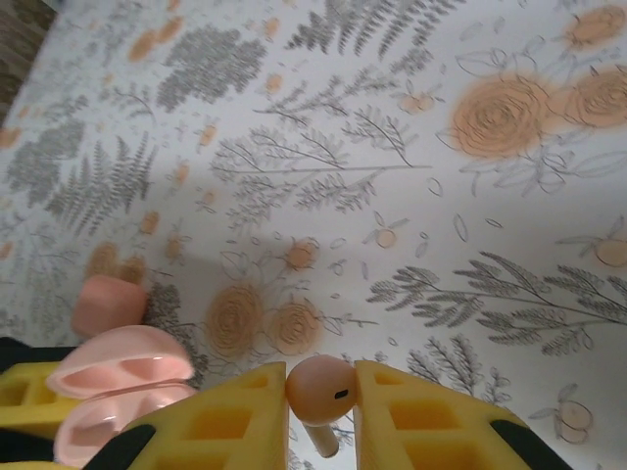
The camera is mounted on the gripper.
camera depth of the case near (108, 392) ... 5 in
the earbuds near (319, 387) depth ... 3 in
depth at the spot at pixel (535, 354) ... 6 in
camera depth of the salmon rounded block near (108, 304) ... 10 in
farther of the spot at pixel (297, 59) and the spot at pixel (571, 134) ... the spot at pixel (297, 59)
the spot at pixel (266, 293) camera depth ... 8 in
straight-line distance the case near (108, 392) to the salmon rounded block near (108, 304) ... 5 in
